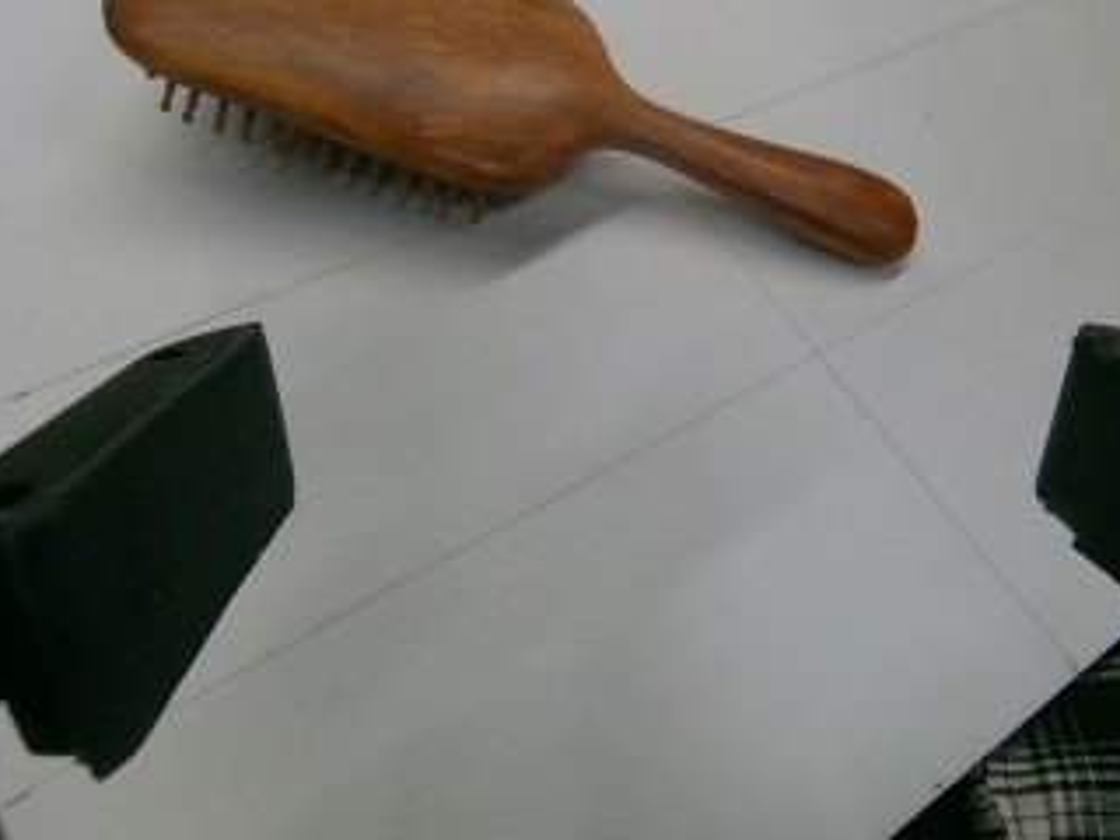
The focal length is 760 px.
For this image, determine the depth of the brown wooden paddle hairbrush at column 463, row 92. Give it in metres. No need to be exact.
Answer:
0.21 metres.
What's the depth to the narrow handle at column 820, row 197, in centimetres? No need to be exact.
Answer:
23 centimetres.
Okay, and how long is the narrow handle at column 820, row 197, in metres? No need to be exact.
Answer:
0.10 metres.
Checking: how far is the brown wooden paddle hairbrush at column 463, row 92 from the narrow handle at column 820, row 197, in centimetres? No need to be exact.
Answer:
11 centimetres.
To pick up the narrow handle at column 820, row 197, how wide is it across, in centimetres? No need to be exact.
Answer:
2 centimetres.
